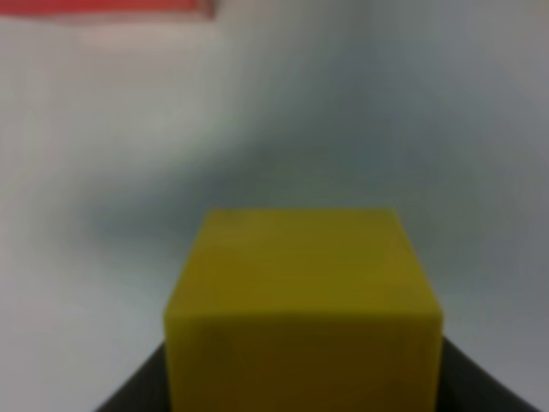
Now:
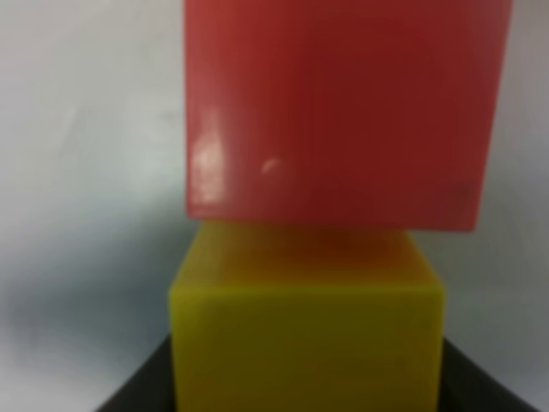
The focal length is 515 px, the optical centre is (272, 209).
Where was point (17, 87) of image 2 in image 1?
out of view
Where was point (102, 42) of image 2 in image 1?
out of view
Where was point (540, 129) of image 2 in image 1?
out of view
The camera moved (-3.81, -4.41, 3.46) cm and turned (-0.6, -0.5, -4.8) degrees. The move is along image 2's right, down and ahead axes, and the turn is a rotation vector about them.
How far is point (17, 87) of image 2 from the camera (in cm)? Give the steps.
In image 1: out of view, so can't triangulate
Estimated depth ≈ 11.1 cm
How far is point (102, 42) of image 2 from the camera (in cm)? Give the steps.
In image 1: out of view, so can't triangulate
Estimated depth ≈ 10.9 cm
